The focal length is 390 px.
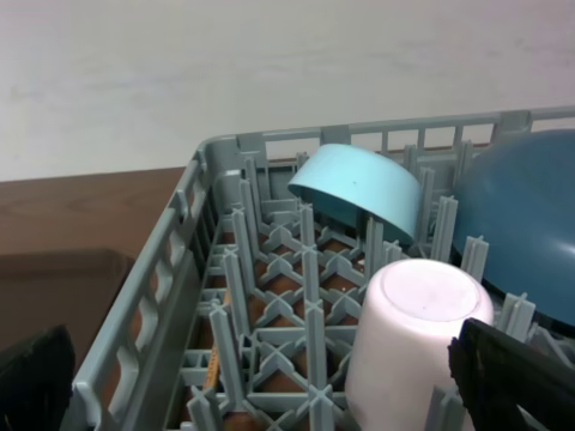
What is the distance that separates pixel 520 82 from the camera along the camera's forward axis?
0.570 m

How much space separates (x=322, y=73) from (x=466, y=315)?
45.5cm

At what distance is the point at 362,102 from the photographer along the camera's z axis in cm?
58.2

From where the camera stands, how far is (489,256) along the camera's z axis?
27.9 cm

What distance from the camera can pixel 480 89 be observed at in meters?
0.574

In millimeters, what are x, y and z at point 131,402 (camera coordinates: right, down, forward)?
(-85, 102, 205)

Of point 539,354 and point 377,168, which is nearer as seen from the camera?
point 539,354

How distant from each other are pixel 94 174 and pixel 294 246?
1.396ft

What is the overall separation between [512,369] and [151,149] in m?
0.617

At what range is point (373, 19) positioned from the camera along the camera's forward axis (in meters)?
0.527

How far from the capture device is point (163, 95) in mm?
572

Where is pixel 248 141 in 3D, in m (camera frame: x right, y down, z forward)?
(-0.045, -0.084, 0.442)

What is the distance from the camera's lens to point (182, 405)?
0.861ft

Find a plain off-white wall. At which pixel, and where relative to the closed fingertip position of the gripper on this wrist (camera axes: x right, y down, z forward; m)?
[116, 83], offset (-0.248, -0.233, 0.467)

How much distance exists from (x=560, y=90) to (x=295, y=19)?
388 millimetres

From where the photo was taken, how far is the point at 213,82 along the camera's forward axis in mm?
564

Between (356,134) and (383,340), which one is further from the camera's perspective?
(356,134)

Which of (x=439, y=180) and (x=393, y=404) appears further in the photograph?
(x=439, y=180)
